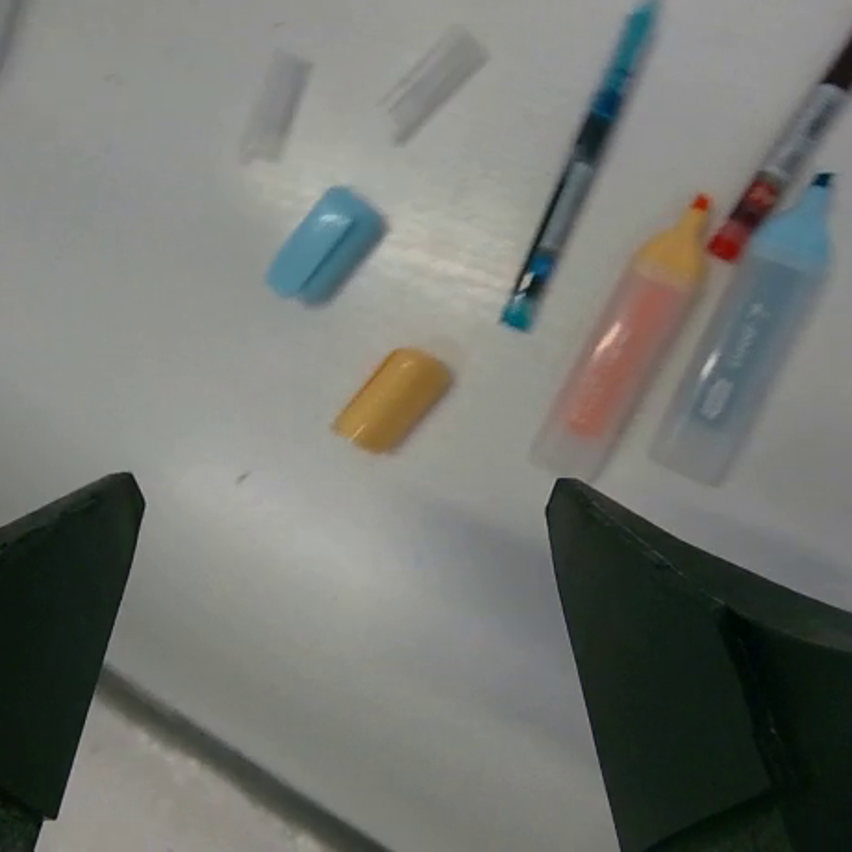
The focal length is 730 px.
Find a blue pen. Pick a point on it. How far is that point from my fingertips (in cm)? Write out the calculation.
Where the fingertips would meet: at (339, 495), depth: about 14.9 cm
Blue pen: at (773, 291), depth: about 22.5 cm
Forward = object depth - fingertip depth = 22.5 - 14.9 = 7.6 cm
Right of the fingertips: about 13.2 cm
Down from the fingertips: about -5.4 cm
Total distance = sqrt(forward^2 + right^2 + down^2) = sqrt(7.6^2 + 13.2^2 + (-5.4)^2) = 16.2 cm
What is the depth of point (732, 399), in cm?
23.0
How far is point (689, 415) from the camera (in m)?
0.236
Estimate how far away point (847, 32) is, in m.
0.224
